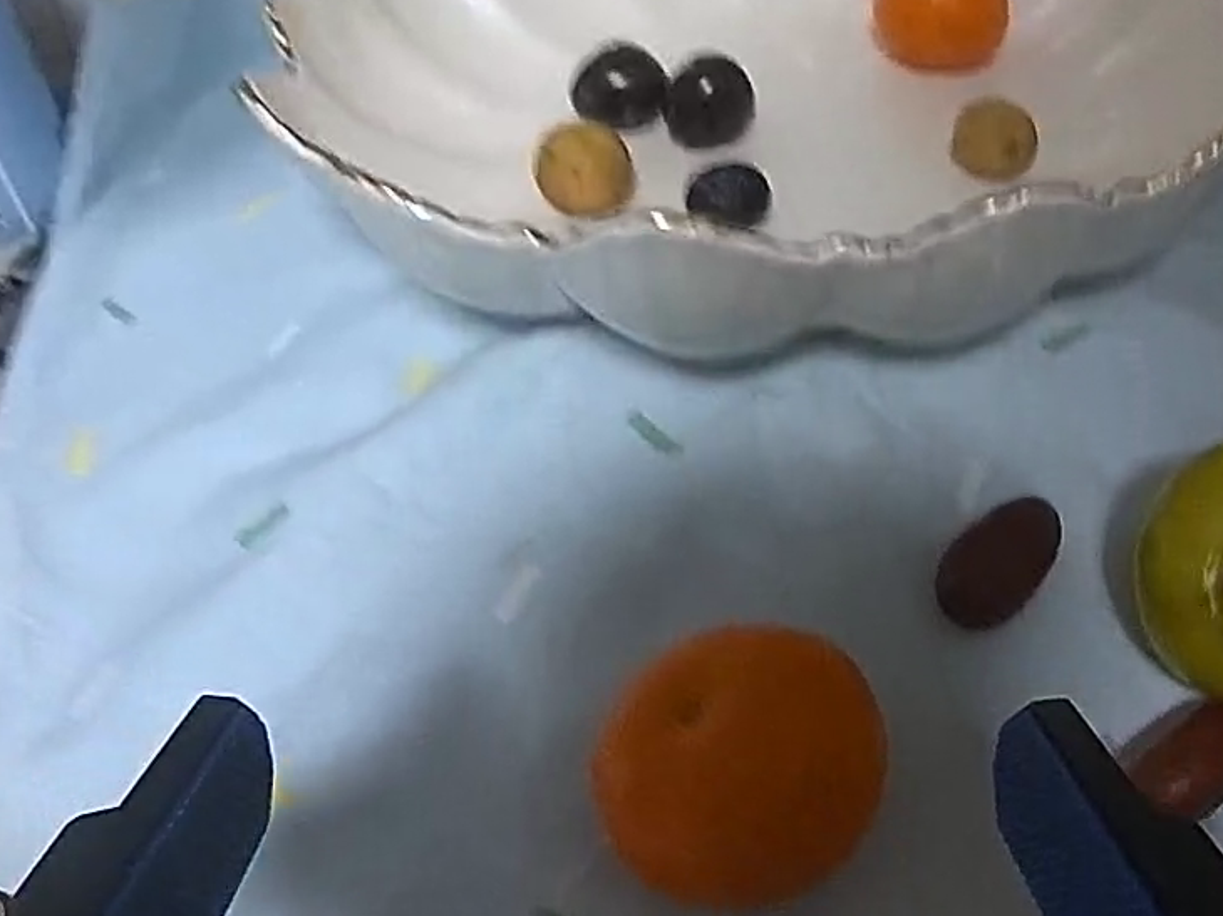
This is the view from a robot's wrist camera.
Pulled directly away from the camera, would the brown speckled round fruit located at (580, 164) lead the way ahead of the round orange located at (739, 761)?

yes

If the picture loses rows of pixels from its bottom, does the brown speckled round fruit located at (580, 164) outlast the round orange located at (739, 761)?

yes

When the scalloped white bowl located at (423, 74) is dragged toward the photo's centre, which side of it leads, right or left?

right

